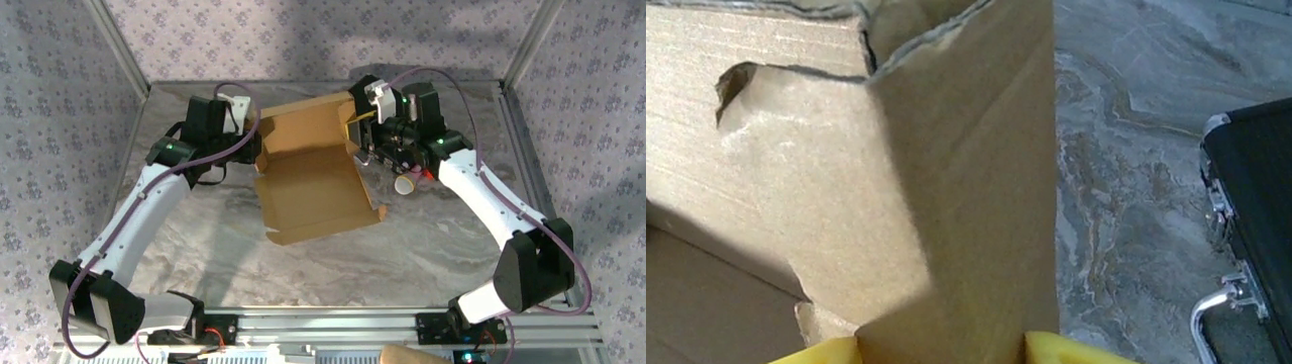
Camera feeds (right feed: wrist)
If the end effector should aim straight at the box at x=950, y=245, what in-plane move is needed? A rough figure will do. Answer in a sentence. In the plane at right angles to the fingers, the tool must move to align with the box at x=950, y=245 by 0 cm to the right and 3 cm up.
